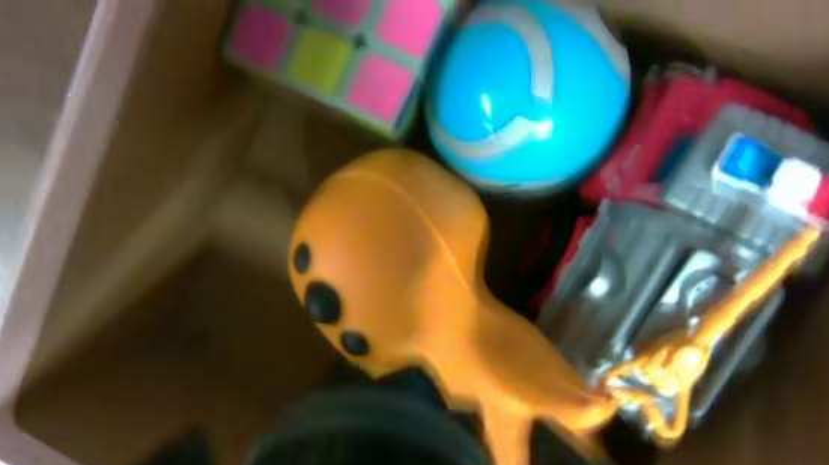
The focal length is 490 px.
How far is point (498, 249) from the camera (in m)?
0.19
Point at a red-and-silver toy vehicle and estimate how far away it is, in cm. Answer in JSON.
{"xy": [691, 212], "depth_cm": 11.9}
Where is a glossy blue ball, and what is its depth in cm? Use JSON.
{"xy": [525, 82], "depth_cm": 12.9}
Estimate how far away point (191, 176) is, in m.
0.17
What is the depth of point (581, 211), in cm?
15.8
